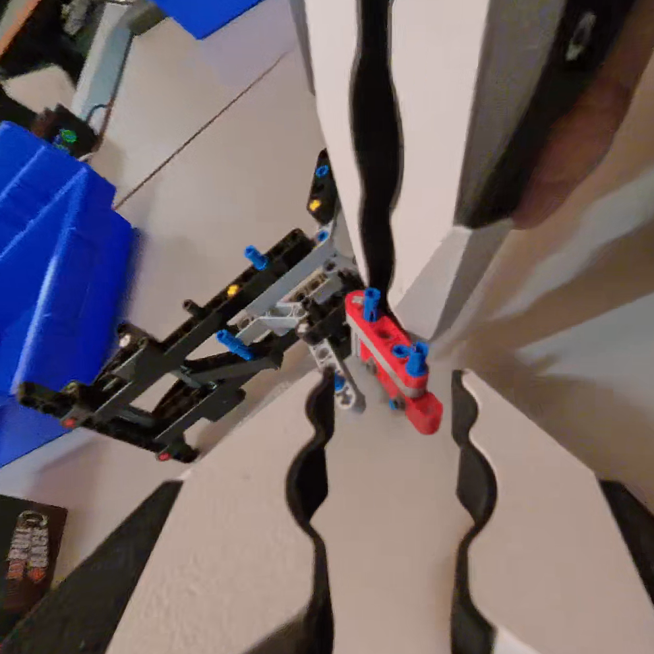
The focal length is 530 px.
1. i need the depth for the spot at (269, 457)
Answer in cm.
about 10.0 centimetres
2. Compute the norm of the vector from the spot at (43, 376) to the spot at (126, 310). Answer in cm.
about 8.6 centimetres
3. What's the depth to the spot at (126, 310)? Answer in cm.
about 43.6 centimetres
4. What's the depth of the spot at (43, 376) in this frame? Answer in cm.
about 36.7 centimetres
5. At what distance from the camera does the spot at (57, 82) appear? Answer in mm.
about 3148 millimetres
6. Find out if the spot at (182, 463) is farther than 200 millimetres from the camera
yes
